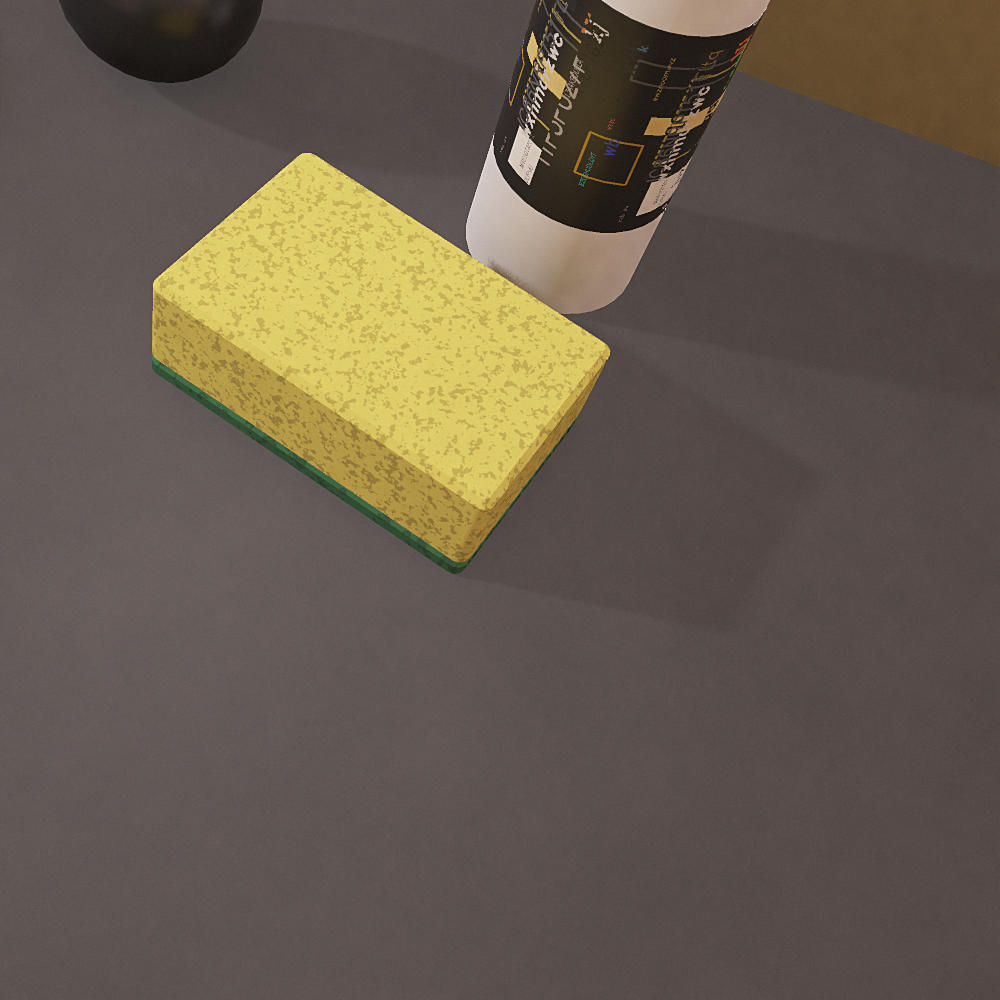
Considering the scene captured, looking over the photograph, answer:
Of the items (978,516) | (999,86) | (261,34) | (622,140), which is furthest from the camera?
(999,86)

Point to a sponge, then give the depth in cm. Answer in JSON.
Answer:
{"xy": [373, 357], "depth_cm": 34.5}

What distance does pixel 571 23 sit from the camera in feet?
1.11

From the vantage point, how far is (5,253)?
0.38 meters

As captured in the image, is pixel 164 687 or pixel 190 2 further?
pixel 190 2

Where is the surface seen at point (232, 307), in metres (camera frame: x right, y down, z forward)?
(-0.072, -0.052, 0.342)

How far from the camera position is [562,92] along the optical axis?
1.158ft

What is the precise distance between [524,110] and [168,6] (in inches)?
4.53

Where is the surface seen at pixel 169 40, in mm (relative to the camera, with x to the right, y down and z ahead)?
(-103, -143, 394)

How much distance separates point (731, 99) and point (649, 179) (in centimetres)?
15.1

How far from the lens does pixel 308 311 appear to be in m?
0.35

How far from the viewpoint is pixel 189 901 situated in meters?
0.30

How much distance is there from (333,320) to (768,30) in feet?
0.82

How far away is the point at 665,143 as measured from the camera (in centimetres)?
36.2

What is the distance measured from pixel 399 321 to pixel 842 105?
257 millimetres

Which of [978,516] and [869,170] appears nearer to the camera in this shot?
[978,516]

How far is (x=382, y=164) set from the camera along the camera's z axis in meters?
0.44

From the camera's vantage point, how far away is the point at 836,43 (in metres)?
0.49
